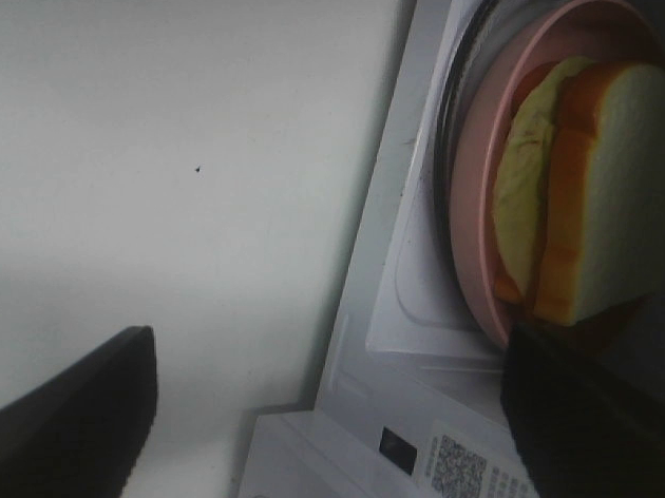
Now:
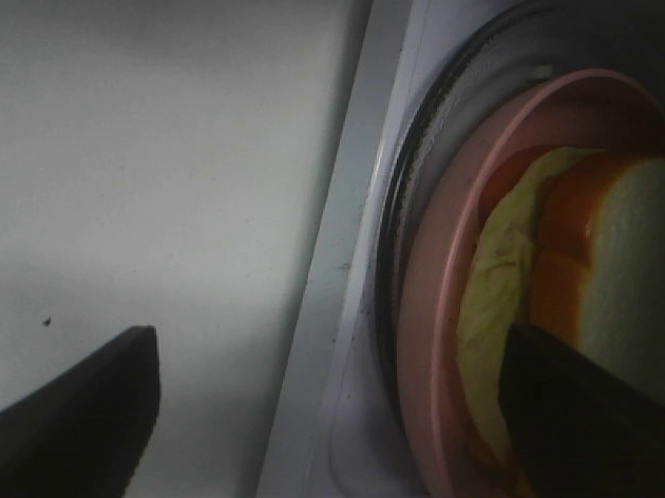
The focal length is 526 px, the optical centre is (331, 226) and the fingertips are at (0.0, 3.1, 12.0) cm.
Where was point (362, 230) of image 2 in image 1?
[425, 114]
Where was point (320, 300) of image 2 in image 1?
[388, 170]
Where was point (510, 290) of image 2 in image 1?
[534, 162]
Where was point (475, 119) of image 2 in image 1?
[510, 36]
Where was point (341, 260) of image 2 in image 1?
[406, 137]
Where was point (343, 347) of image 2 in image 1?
[408, 201]
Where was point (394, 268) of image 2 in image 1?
[448, 144]
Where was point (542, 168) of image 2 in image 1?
[561, 70]
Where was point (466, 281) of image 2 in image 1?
[501, 154]
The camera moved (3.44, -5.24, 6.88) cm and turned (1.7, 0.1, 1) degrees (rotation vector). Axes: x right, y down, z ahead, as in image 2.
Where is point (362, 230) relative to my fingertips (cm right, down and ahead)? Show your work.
Match in image 1: (425, 114)
Lens distortion: small
Without the rotation = (425, 114) rotated by (-1.7, -0.1, -1) degrees = (422, 129)
Shift in y = 129 − 230 = -101 px
Pixels from centre = 129 − 226 = -97 px
Depth = (focal length × move down − pixels from centre × move ahead) / shift = (526 × (-5.24) − (-97) × 6.88) / (-101) = (-2756.24 − (-667.36)) / (-101) = -2088.88 / (-101) = 20.7 cm
Right of the camera = (x − centre x) × depth / focal length = (362 − 331) × 20.7 / 526 = 1.2 cm
Down from the camera = (y − centre y) × depth / focal length = (230 − 226) × 20.7 / 526 = 0.2 cm
Offset = (right, down, depth) − fingertips = (1.2, 0.2, 20.7) − (0.0, 3.1, 12.0) = (1.2, -2.9, 8.7) cm
Would closing now pinch that exact spot? no
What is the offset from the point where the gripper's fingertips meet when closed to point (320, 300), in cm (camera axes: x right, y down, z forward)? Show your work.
Match in image 1: (388, 170)
Lens distortion: small
Without the rotation = (388, 170) rotated by (-1.7, -0.1, -1) degrees = (386, 185)
Shift in y = 185 − 300 = -115 px
Pixels from centre = 185 − 226 = -41 px
Depth = (focal length × move down − pixels from centre × move ahead) / shift = (526 × (-5.24) − (-41) × 6.88) / (-115) = (-2756.24 − (-282.08)) / (-115) = -2474.16 / (-115) = 21.5 cm
Right of the camera = (x − centre x) × depth / focal length = (320 − 331) × 21.5 / 526 = -0.4 cm
Down from the camera = (y − centre y) × depth / focal length = (300 − 226) × 21.5 / 526 = 3.0 cm
Offset = (right, down, depth) − fingertips = (-0.4, 3.0, 21.5) − (0.0, 3.1, 12.0) = (-0.4, -0.1, 9.5) cm
Would closing now pinch that exact spot? no
